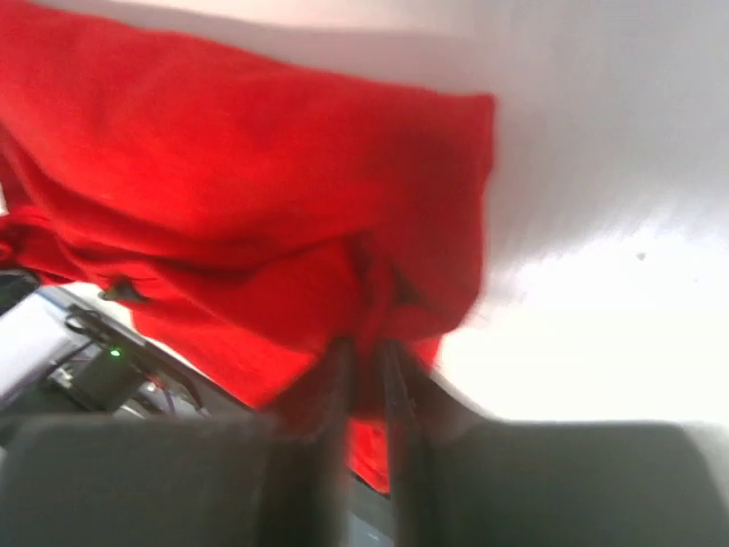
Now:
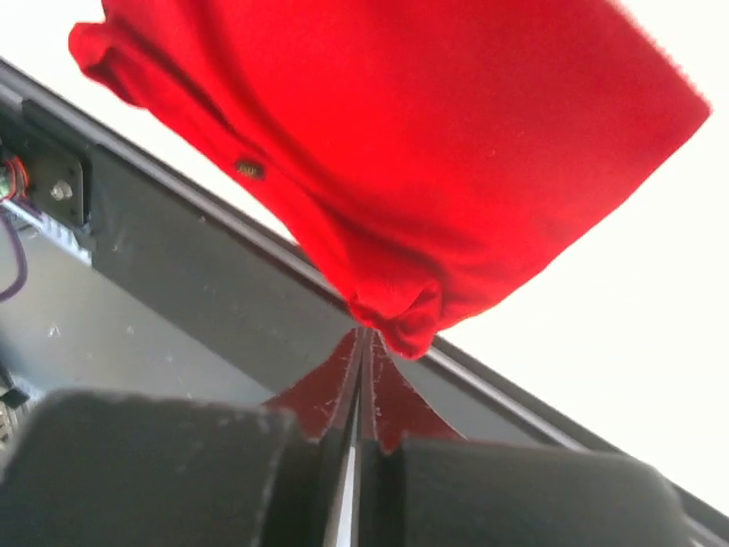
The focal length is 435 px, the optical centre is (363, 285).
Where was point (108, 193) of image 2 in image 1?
[207, 395]
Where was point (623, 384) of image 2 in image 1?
out of view
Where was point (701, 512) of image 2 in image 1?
out of view
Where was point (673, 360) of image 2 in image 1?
out of view
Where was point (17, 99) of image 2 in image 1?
[143, 344]
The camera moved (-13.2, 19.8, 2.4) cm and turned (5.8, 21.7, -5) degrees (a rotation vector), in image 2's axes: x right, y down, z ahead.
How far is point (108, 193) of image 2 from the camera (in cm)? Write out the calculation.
In image 1: (207, 395)
Lens distortion: small
With the camera's turn undone = (207, 395) rotated by (-5.8, -21.7, 5) degrees = (-48, 453)
Parallax in y = 453 - 193 = 260 px
Pixels from centre = 453 - 285 = 168 px
Depth = (focal length · move down - pixels from centre · move ahead) / parallax = (435 · 19.8 - 168 · 2.4) / 260 = (8613 - 403.2) / 260 = 8209.8 / 260 = 31.6 cm
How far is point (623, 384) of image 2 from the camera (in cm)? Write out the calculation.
In image 1: out of view, so can't triangulate
Depth by eye ≈ 28.3 cm
